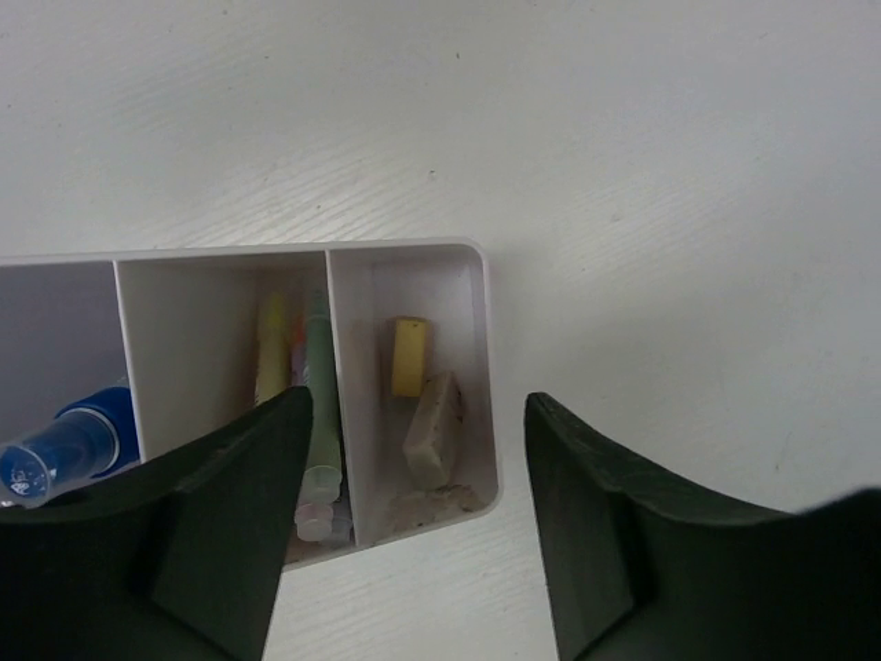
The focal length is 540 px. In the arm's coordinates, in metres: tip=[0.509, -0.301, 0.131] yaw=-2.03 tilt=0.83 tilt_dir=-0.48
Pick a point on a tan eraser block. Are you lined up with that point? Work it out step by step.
Tan eraser block: pixel (432, 428)
Spot straight below the gripper: (417, 370)
Error right in the image ≈ 0.007 m
Error up in the image ≈ -0.018 m
Image right, in the arm's axes = (cos(yaw), sin(yaw)) = (cos(-2.03), sin(-2.03)) = (-0.443, -0.896)
Image up, in the arm's axes = (-sin(yaw), cos(yaw)) = (0.896, -0.443)
Move = error right × image right + error up × image up = 0.007 × (-0.443, -0.896) + (-0.018) × (0.896, -0.443) = (-0.019, 0.002) m
New position = tip + move = (0.509, -0.301) + (-0.019, 0.002) = (0.490, -0.299) m
Distance to move = √((-0.019)² + 0.002²) = 0.019 m
Lined up (within 0.02 m)? 0.019 < 0.02, so yes
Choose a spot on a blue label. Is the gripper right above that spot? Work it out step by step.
Blue label: pixel (69, 438)
Spot straight below the gripper: (417, 370)
Error right in the image ≈ -0.085 m
Error up in the image ≈ -0.008 m
Image right, in the arm's axes = (cos(yaw), sin(yaw)) = (cos(-2.03), sin(-2.03)) = (-0.443, -0.896)
Image up, in the arm's axes = (-sin(yaw), cos(yaw)) = (0.896, -0.443)
Move = error right × image right + error up × image up = -0.085 × (-0.443, -0.896) + (-0.008) × (0.896, -0.443) = (0.030, 0.080) m
New position = tip + move = (0.509, -0.301) + (0.030, 0.080) = (0.539, -0.221) m
Distance to move = √(0.030² + 0.080²) = 0.085 m
Lined up (within 0.02 m)? 0.085 ≥ 0.02, so no
